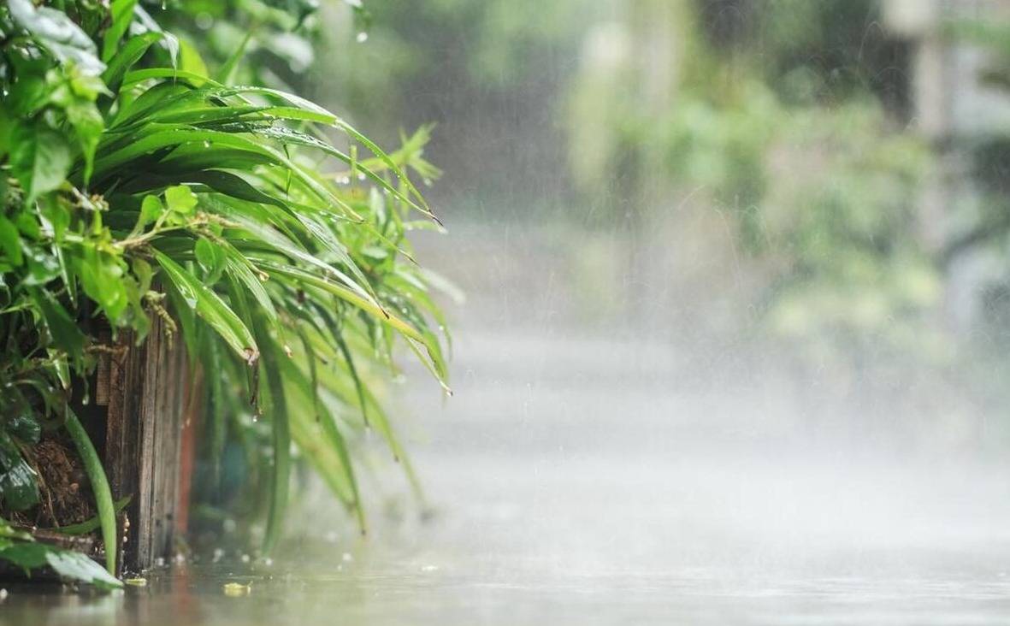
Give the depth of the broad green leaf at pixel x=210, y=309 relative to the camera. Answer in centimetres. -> Roughly 181.9cm
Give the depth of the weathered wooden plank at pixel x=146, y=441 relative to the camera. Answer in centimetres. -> Roughly 204.5cm
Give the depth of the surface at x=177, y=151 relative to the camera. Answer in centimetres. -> Roughly 189.0cm
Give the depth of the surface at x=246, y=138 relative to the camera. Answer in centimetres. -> Roughly 187.9cm
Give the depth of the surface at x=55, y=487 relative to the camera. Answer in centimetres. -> Roughly 195.9cm
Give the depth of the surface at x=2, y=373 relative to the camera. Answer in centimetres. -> Roughly 185.8cm
